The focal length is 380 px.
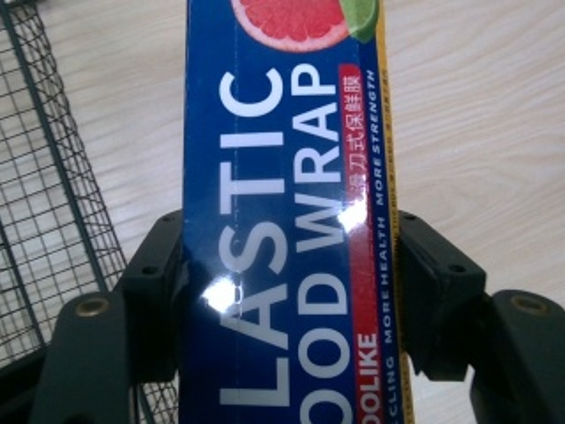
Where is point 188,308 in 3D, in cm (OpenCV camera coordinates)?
(-2.0, 2.0, 8.0)

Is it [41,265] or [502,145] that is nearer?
[41,265]

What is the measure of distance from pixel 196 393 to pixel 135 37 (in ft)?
0.894

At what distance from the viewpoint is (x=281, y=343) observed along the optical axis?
7.8 centimetres

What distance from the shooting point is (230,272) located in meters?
0.080

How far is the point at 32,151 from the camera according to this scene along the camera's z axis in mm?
256

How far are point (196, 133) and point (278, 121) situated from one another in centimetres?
1.8

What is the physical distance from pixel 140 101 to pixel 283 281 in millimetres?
238

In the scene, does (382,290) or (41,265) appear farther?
(41,265)

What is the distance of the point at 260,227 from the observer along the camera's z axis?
8.1 centimetres

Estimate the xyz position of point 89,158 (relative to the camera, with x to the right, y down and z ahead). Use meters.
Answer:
(-0.139, -0.039, 0.264)

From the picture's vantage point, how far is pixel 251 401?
7.5 cm

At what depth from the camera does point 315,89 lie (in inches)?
3.43

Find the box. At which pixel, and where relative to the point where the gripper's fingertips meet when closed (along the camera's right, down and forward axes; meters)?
[285, 219], offset (0.001, -0.006, -0.032)

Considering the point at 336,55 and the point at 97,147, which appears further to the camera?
the point at 97,147

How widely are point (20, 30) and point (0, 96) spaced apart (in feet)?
0.163

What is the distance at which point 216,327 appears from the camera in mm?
79

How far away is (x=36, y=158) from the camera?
10.09 inches
